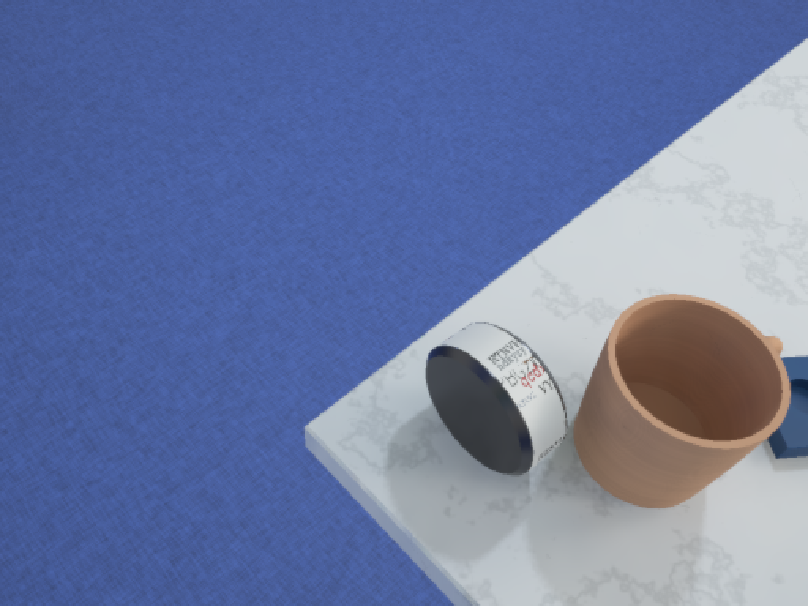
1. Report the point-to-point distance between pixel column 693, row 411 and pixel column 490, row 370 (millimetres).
162 millimetres.
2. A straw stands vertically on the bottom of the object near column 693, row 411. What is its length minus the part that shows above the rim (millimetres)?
82 millimetres.
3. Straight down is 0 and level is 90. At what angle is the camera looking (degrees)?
37°.
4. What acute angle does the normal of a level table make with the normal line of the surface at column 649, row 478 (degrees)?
86°.
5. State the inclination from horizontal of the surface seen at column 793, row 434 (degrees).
1°.
